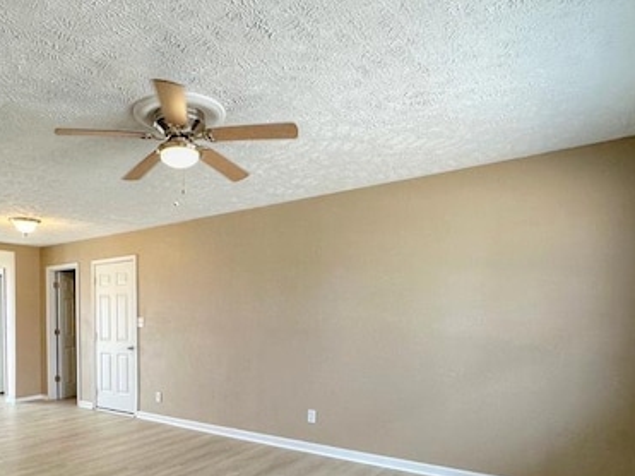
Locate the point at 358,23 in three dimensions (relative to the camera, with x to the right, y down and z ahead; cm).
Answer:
(12, -81, 193)

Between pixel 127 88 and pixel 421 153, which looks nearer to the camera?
pixel 127 88

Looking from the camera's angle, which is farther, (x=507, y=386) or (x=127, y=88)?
(x=507, y=386)

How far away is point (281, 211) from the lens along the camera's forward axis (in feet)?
15.5

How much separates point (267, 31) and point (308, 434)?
359 centimetres

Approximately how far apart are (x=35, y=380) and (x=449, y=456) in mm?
6040

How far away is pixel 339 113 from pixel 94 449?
12.3ft

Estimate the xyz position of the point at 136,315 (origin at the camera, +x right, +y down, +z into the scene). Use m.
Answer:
(-2.43, 1.04, 5.45)

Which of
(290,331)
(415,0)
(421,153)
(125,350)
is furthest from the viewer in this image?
(125,350)

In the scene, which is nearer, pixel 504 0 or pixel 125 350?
pixel 504 0

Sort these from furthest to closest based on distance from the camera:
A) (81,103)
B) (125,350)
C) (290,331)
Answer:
(125,350), (290,331), (81,103)

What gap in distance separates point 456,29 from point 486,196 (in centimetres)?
204

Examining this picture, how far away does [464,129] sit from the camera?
3.16 meters

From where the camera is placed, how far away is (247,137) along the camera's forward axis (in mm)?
2231

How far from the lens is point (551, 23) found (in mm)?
2104

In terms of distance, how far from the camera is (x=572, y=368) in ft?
11.4

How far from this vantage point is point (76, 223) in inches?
196

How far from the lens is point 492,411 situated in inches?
142

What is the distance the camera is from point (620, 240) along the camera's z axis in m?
3.50

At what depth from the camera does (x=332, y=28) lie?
1948 millimetres

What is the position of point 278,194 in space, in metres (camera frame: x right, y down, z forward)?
(-0.43, -0.39, 4.40)

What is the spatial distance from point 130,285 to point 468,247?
406 centimetres

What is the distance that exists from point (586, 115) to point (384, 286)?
180 cm
